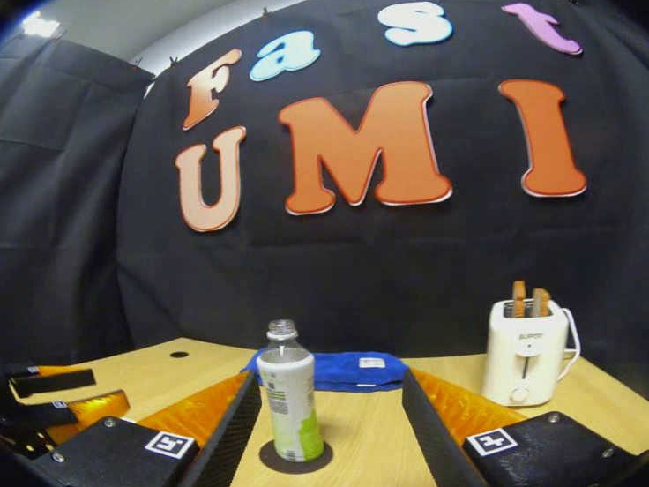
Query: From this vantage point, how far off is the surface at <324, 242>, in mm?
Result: Along the camera's viewing axis, the surface at <324, 242> is 598 mm out.
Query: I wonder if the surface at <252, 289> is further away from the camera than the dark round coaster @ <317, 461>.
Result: Yes.
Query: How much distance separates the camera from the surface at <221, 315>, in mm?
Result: The camera is separated from the surface at <221, 315> by 708 mm.
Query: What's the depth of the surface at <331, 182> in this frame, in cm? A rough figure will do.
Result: The camera sees the surface at <331, 182> at a depth of 59 cm.
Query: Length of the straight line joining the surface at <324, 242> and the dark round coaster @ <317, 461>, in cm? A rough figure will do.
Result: The segment joining the surface at <324, 242> and the dark round coaster @ <317, 461> has a length of 47 cm.
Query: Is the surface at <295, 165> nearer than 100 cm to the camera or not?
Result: Yes.
